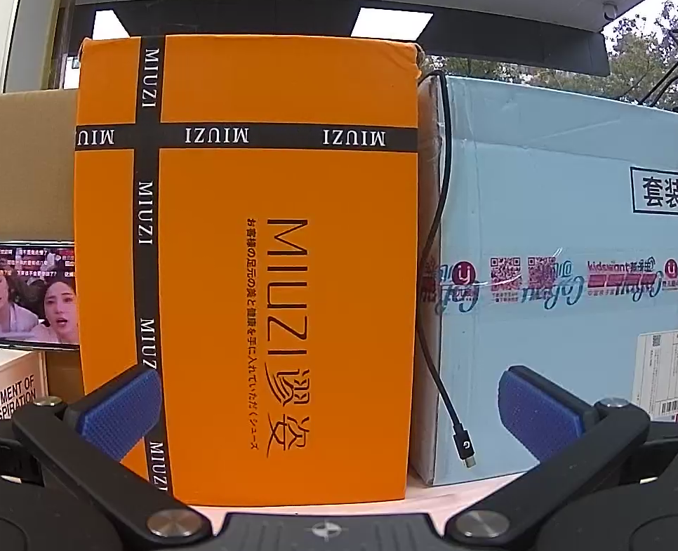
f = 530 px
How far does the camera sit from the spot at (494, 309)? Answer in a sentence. The depth is 35 cm.
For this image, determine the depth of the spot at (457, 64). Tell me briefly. Somewhere near 368 cm.
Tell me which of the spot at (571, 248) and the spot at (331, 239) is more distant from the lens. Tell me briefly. The spot at (571, 248), I'd say.
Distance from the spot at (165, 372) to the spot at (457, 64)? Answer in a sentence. I get 388 cm.
